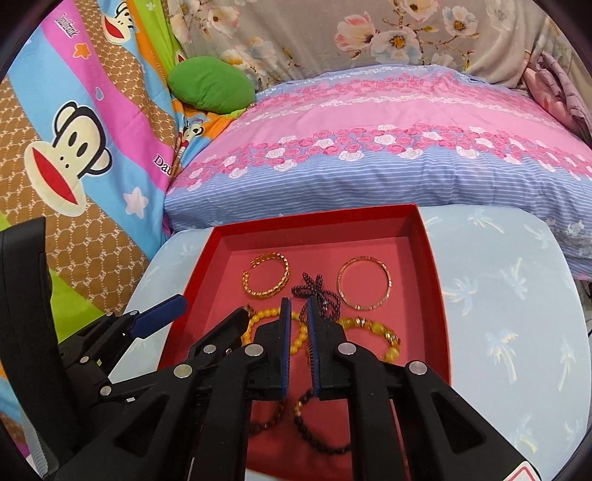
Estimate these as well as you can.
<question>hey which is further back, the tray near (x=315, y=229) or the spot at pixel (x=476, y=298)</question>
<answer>tray near (x=315, y=229)</answer>
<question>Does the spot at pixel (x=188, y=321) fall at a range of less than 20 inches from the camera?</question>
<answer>Yes.</answer>
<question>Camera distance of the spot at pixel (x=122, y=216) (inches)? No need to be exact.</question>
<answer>13</answer>
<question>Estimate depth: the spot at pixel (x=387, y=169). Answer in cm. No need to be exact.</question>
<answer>28</answer>
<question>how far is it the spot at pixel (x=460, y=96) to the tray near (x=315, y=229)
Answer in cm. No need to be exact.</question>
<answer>65</answer>
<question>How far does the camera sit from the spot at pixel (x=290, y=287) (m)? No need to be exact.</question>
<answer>0.25</answer>
